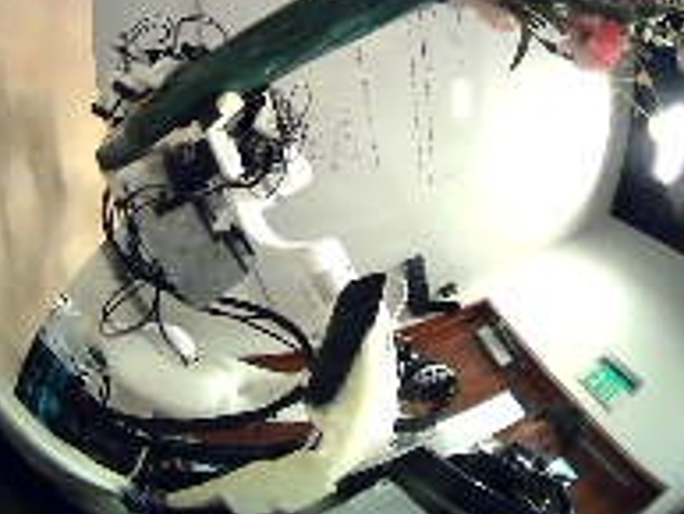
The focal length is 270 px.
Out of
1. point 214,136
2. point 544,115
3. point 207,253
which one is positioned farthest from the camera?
point 544,115

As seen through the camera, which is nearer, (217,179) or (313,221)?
(217,179)

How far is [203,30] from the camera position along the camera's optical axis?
71.4cm

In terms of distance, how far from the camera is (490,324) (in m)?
1.636

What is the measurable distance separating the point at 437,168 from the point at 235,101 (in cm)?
120.7

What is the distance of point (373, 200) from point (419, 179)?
241 millimetres

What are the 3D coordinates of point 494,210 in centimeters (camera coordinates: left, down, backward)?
(-86.3, -20.2, -140.9)

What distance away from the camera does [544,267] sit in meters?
1.681

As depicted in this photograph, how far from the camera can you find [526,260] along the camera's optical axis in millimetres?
1757

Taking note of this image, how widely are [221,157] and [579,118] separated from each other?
1940 mm

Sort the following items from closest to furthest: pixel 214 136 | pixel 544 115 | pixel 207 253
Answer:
pixel 214 136 → pixel 207 253 → pixel 544 115

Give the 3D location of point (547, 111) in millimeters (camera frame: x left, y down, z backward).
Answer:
(-1146, -682, -1064)

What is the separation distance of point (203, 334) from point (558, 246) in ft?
8.206

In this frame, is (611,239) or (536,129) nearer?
(536,129)

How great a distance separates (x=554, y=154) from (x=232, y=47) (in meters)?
1.802

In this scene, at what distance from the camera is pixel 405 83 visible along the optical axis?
0.913 m

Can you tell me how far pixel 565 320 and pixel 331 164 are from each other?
163.4 cm

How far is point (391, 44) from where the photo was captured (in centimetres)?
80.4

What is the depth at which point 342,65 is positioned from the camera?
0.850 meters

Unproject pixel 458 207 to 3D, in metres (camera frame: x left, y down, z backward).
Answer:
(-0.611, -0.227, -1.346)

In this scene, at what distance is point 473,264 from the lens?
5.354 ft

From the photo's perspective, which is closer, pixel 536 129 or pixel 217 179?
pixel 217 179

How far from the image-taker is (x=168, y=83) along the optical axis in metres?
0.129
